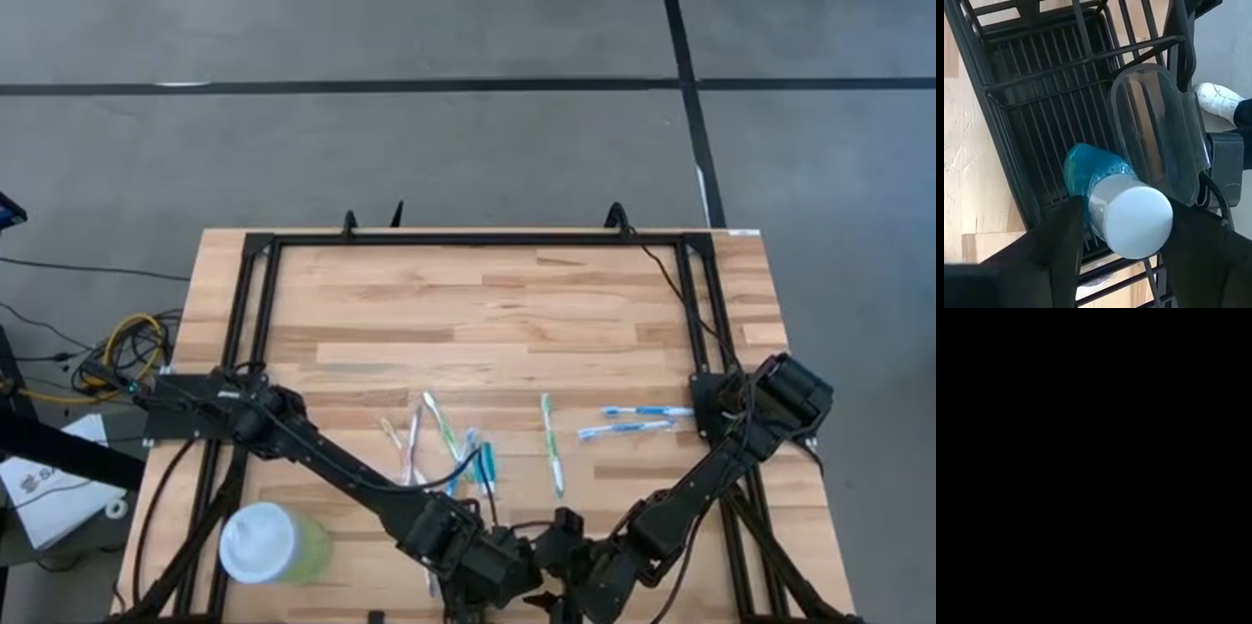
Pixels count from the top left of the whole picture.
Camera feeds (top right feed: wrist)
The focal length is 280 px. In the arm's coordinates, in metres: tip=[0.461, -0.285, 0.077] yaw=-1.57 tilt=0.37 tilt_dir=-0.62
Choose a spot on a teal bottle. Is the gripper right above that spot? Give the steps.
Teal bottle: pixel (1082, 167)
Spot straight below the gripper: (1122, 205)
Error right in the picture: about -0.014 m
Error up in the picture: about 0.014 m
Picture right, in the arm's axes = (cos(yaw), sin(yaw)) = (cos(-1.57), sin(-1.57)) = (0.001, -1.000)
Picture up, in the arm's axes = (-sin(yaw), cos(yaw)) = (1.000, 0.001)
Move = error right * picture right + error up * picture up = -0.014 * (0.001, -1.000) + 0.014 * (1.000, 0.001) = (0.014, 0.014) m
Goal = tip + move = (0.461, -0.285) + (0.014, 0.014) = (0.475, -0.271) m
Distance to move = sqrt(0.014^2 + 0.014^2) = 0.01980 m
Lined up (within 0.02 m)? 0.01980 < 0.02, so yes
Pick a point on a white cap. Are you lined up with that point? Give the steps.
White cap: pixel (1130, 222)
Spot straight below the gripper: (1122, 205)
Error right in the picture: about -0.007 m, ignoring height (the point only appears right of the landing spot because of the viewpoint)
Error up in the picture: about 0.001 m
Picture right, in the arm's axes = (cos(yaw), sin(yaw)) = (cos(-1.57), sin(-1.57)) = (0.001, -1.000)
Picture up, in the arm's axes = (-sin(yaw), cos(yaw)) = (1.000, 0.001)
Move = error right * picture right + error up * picture up = -0.007 * (0.001, -1.000) + 0.001 * (1.000, 0.001) = (0.001, 0.007) m
Goal = tip + move = (0.461, -0.285) + (0.001, 0.007) = (0.462, -0.278) m
Distance to move = sqrt(0.001^2 + 0.007^2) = 0.007 m
Lined up (within 0.02 m)? 0.007 < 0.02, so yes
